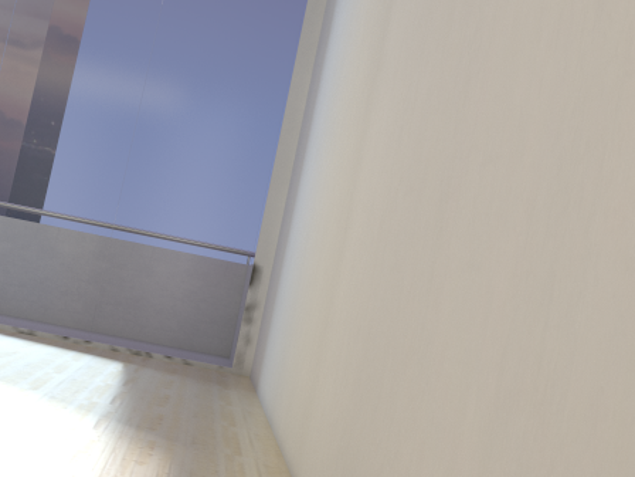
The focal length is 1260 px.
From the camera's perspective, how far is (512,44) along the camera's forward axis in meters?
2.22

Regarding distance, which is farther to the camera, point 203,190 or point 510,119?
point 203,190

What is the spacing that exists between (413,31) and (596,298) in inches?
90.7

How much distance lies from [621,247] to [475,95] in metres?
1.11

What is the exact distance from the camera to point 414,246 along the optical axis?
2.86 metres

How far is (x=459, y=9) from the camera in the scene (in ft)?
9.47

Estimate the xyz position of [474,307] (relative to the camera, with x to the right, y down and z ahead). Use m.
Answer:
(0.26, 0.11, 2.11)

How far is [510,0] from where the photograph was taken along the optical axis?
231 cm

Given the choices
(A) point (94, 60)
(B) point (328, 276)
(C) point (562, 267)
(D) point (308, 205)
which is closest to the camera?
(C) point (562, 267)

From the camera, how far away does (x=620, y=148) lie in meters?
1.48

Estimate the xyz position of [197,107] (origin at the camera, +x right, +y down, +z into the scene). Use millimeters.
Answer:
(-851, -935, 8950)

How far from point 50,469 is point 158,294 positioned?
512 cm

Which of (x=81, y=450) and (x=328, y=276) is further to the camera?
(x=328, y=276)

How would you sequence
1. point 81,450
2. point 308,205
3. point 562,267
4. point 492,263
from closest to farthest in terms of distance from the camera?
point 562,267
point 492,263
point 81,450
point 308,205

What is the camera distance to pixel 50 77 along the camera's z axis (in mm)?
8866

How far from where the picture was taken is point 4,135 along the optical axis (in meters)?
8.83

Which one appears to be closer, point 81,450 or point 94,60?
point 81,450

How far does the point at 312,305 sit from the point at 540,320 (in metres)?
3.46

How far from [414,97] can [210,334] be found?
5754mm

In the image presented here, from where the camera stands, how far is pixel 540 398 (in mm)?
1615

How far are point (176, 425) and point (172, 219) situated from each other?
366 centimetres

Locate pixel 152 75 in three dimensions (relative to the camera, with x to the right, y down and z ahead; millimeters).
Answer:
(-1171, -1155, 8928)

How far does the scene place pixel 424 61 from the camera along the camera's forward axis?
3.30 metres
